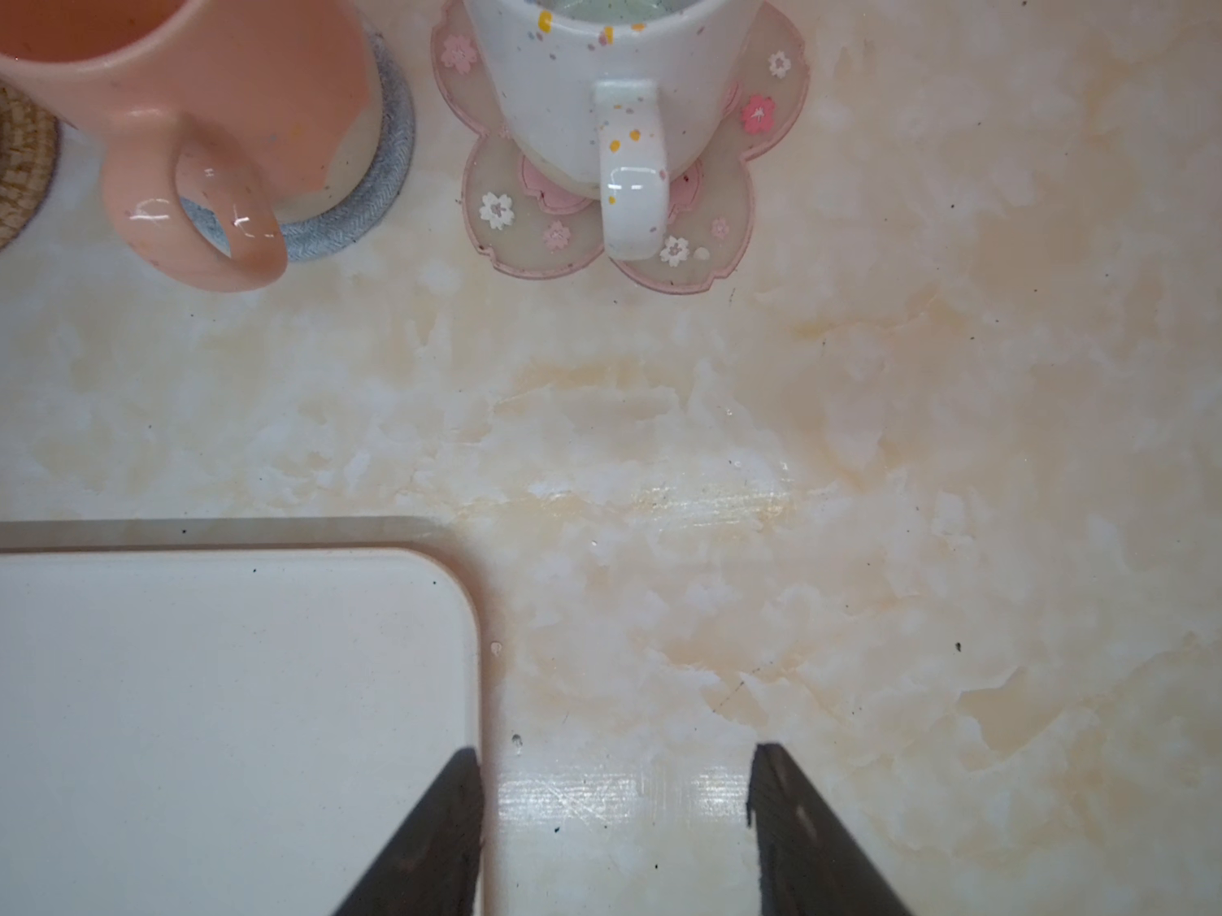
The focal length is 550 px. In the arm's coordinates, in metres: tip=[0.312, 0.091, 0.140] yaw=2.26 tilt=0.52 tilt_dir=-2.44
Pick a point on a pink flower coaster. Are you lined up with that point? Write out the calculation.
Pink flower coaster: at (723, 169)
Where the gripper would land: (612, 615)
Offset right in the picture ≈ 0.047 m
Offset up in the picture ≈ 0.171 m
Picture right, in the arm's axes = (cos(yaw), sin(yaw)) = (cos(2.26), sin(2.26)) = (-0.636, 0.772)
Picture up, in the arm's axes = (-sin(yaw), cos(yaw)) = (-0.772, -0.636)
Move = offset right × picture right + offset up × picture up = 0.047 × (-0.636, 0.772) + 0.171 × (-0.772, -0.636) = (-0.162, -0.072) m
Target = tip + move = (0.312, 0.091) + (-0.162, -0.072) = (0.150, 0.019) m
Length of the move = √((-0.162)² + (-0.072)²) = 0.177 m
Lined up (within 0.02 m)? 0.177 ≥ 0.02, so no
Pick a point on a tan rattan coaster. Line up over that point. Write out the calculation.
Tan rattan coaster: at (13, 185)
Where the gripper would land: (612, 615)
Offset right in the picture ≈ -0.242 m
Offset up in the picture ≈ 0.163 m
Picture right, in the arm's axes = (cos(yaw), sin(yaw)) = (cos(2.26), sin(2.26)) = (-0.636, 0.772)
Picture up, in the arm's axes = (-sin(yaw), cos(yaw)) = (-0.772, -0.636)
Move = offset right × picture right + offset up × picture up = -0.242 × (-0.636, 0.772) + 0.163 × (-0.772, -0.636) = (0.028, -0.290) m
Target = tip + move = (0.312, 0.091) + (0.028, -0.290) = (0.340, -0.199) m
Length of the move = √(0.028² + (-0.290)²) = 0.291 m
Lined up already (within 0.02 m)? 0.291 ≥ 0.02, so no
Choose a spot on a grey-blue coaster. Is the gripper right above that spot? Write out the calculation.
Grey-blue coaster: at (385, 169)
Where the gripper would land: (612, 615)
Offset right in the picture ≈ -0.092 m
Offset up in the picture ≈ 0.169 m
Picture right, in the arm's axes = (cos(yaw), sin(yaw)) = (cos(2.26), sin(2.26)) = (-0.636, 0.772)
Picture up, in the arm's axes = (-sin(yaw), cos(yaw)) = (-0.772, -0.636)
Move = offset right × picture right + offset up × picture up = -0.092 × (-0.636, 0.772) + 0.169 × (-0.772, -0.636) = (-0.072, -0.179) m
Target = tip + move = (0.312, 0.091) + (-0.072, -0.179) = (0.240, -0.088) m
Length of the move = √((-0.072)² + (-0.179)²) = 0.193 m
Lined up (within 0.02 m)? 0.193 ≥ 0.02, so no
